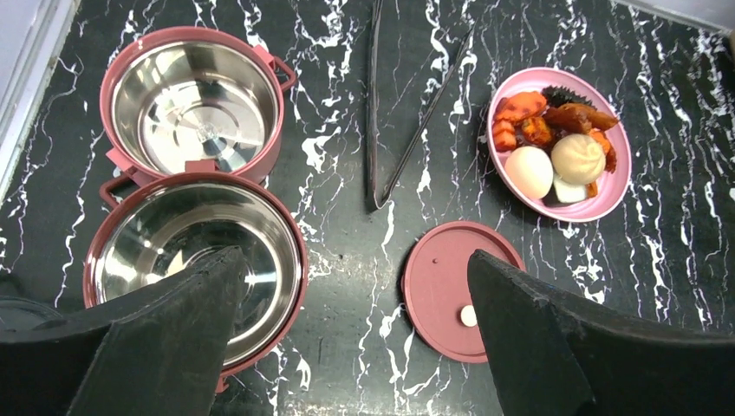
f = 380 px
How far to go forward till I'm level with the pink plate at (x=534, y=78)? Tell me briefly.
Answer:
Roughly 0.347 metres ahead of the tips.
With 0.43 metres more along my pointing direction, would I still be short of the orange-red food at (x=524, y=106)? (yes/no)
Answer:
no
